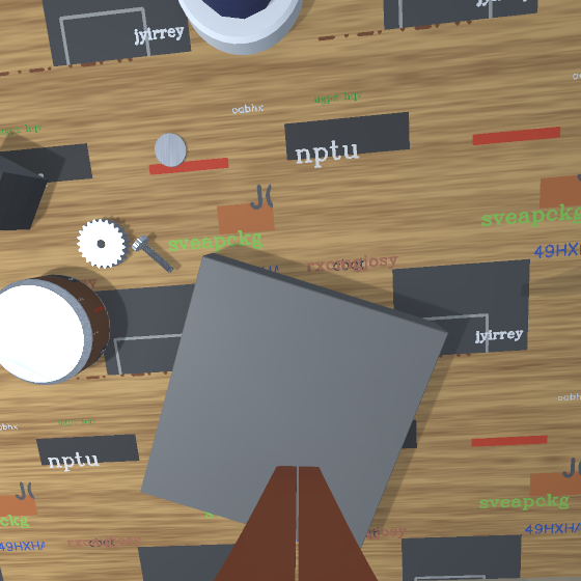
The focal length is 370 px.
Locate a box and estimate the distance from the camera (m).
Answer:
(286, 392), 0.283 m

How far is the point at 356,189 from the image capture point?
285 millimetres

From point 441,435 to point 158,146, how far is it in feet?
1.09

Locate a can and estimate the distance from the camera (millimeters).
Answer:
(51,328), 279 millimeters

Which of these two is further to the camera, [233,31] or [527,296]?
[527,296]

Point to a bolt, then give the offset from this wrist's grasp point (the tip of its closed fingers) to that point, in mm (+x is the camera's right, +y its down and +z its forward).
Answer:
(150, 252), offset (-113, -94, 163)

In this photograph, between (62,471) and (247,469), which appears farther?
(62,471)

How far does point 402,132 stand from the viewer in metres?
0.28

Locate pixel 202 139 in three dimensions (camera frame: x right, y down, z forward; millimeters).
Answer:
(-68, -116, 284)

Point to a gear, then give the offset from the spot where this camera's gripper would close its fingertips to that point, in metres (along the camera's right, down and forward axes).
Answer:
(97, 246), offset (-0.156, -0.099, 0.163)

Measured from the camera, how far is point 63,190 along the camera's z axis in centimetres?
29.6

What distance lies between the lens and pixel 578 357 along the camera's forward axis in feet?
0.99

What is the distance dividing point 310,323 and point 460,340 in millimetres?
129

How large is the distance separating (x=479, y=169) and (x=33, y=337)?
363 mm

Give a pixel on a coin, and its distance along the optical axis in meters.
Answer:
(170, 149), 0.285 meters

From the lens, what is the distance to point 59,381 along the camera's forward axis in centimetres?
28.9

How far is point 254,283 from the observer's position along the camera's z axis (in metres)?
0.27

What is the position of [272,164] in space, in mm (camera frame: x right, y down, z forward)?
(-14, -98, 285)

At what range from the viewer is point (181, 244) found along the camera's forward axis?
299 mm

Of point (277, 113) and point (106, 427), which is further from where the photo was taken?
point (106, 427)

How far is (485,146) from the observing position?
276 mm

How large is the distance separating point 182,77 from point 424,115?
0.604ft
